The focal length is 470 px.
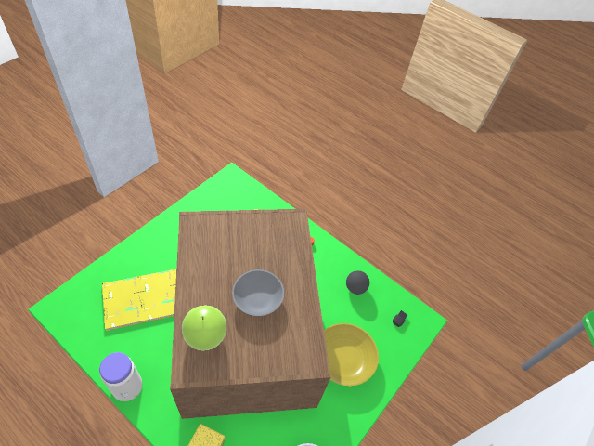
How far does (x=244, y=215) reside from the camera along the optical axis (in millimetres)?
1040

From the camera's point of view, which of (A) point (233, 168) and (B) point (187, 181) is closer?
(A) point (233, 168)

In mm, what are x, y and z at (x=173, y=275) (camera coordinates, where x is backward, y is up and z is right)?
(-1144, -126, -298)

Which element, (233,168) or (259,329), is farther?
(233,168)

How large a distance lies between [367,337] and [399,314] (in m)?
0.11

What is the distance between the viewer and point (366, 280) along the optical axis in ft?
3.73

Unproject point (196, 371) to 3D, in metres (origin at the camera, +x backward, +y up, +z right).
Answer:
(-0.830, -0.259, -0.176)

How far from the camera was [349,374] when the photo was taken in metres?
1.05

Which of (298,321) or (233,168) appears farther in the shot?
(233,168)

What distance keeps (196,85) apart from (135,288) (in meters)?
1.92

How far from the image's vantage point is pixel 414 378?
1853 mm

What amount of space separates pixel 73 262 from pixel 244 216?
1296 mm

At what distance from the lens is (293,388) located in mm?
878

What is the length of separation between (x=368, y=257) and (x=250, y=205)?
3.276 ft

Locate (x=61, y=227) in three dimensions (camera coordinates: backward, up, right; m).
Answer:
(-2.112, -0.019, -1.047)

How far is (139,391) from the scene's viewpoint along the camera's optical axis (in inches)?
38.54

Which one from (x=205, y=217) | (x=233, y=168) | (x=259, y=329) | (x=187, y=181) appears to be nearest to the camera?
(x=259, y=329)

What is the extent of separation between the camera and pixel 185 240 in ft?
3.24

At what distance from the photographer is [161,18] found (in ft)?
8.34

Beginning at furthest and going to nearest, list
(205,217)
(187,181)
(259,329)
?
(187,181) → (205,217) → (259,329)

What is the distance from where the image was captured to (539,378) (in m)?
1.90

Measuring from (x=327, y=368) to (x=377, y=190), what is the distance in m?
1.66

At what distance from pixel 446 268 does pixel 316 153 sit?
2.941 feet
